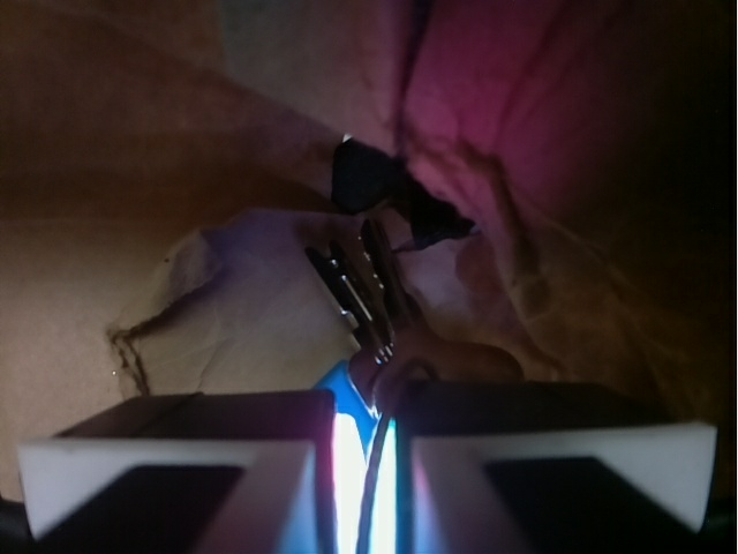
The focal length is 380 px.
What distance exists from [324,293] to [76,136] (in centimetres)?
6.8

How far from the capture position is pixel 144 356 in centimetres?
7.6

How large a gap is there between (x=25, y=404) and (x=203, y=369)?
0.115 ft

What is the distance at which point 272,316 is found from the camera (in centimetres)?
8.5

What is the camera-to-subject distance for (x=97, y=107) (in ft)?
0.27

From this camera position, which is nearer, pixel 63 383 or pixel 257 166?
pixel 63 383

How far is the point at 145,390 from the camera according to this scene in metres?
0.07

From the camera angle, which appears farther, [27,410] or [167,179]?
[167,179]

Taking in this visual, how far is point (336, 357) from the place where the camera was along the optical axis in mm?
86

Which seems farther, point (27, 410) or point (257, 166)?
point (257, 166)

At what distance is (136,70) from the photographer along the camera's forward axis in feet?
0.26

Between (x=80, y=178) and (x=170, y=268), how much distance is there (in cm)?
4.0

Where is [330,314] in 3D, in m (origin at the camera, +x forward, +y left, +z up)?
(0.089, 0.005, -0.007)

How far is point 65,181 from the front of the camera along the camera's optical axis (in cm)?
8.3

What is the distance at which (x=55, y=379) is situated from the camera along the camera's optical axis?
0.235 ft

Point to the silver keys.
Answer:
[367, 294]

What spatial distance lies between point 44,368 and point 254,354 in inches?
1.65

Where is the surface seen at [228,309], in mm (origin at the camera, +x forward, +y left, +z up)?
(82, 26, -6)
